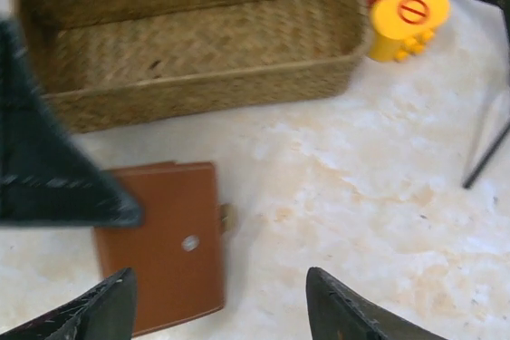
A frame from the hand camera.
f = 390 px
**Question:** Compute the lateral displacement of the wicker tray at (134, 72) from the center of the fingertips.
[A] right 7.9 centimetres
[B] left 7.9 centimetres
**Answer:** B

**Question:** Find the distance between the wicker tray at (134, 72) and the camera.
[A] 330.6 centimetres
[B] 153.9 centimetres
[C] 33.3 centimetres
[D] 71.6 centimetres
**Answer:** C

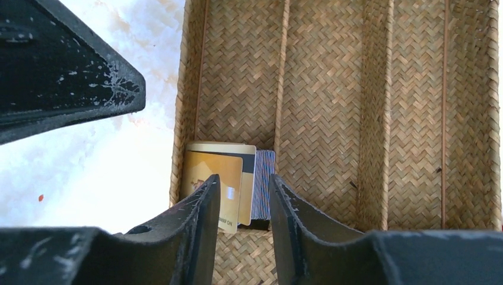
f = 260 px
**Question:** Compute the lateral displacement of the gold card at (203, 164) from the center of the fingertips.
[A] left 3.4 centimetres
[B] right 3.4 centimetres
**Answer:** A

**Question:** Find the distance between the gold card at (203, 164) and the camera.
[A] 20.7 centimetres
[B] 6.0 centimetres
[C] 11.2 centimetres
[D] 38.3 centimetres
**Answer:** A

